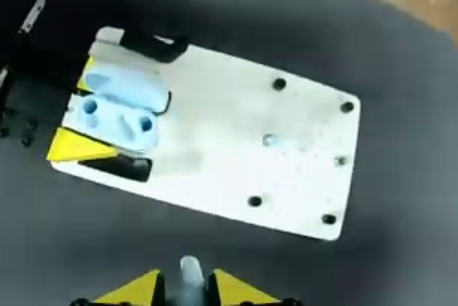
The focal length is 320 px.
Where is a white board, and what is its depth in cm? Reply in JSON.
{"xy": [212, 160], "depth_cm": 29.6}
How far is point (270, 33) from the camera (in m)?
0.328
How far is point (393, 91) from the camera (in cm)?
33.1
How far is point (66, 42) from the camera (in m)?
0.311
